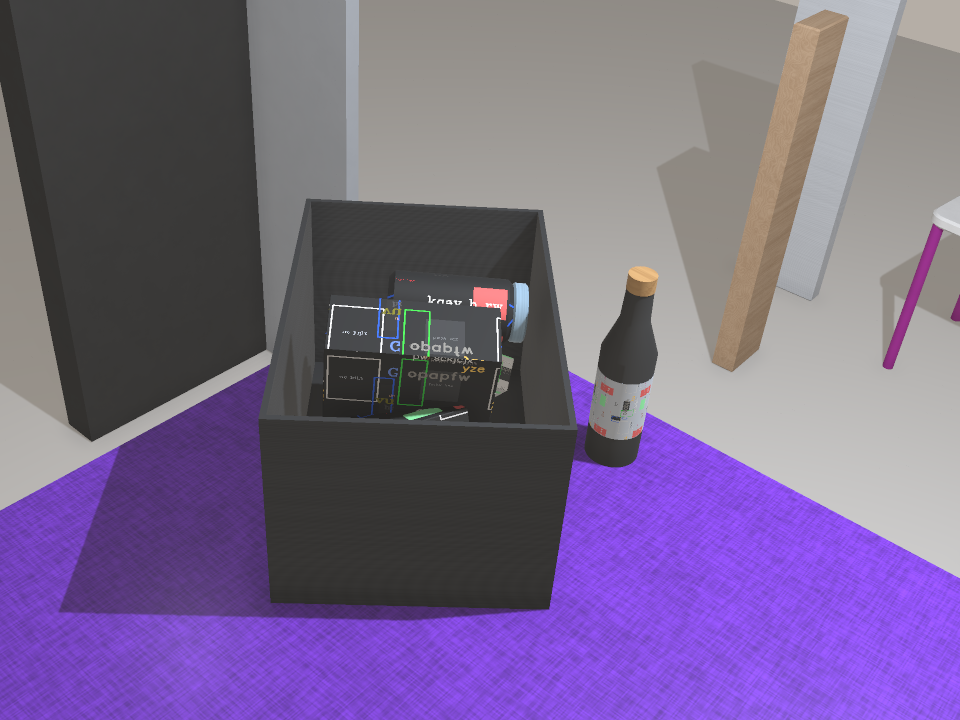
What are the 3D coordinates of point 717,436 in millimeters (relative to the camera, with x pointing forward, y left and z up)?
(2589, -572, -184)

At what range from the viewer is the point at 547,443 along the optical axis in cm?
89.1

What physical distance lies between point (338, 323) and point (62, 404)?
1766mm

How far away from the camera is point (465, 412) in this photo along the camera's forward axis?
1.01 meters

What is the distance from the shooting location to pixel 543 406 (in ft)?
3.51

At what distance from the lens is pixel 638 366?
1.10m

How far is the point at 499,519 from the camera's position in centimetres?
94.1

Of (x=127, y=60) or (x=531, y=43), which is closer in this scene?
(x=127, y=60)

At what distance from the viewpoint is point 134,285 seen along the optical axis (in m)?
2.31

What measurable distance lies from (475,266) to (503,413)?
17.2cm

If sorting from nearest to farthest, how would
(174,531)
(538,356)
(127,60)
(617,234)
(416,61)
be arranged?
1. (174,531)
2. (538,356)
3. (127,60)
4. (617,234)
5. (416,61)

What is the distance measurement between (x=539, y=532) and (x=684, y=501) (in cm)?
25.5

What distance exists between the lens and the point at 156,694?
907 millimetres

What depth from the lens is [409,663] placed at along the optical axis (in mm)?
951

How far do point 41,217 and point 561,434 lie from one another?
1566 mm

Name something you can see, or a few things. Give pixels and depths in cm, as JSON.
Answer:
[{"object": "bottle", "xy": [624, 376], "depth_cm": 111.0}]

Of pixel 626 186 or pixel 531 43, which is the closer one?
pixel 626 186

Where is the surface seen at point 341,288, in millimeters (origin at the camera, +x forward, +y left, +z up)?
(1236, 159, 82)
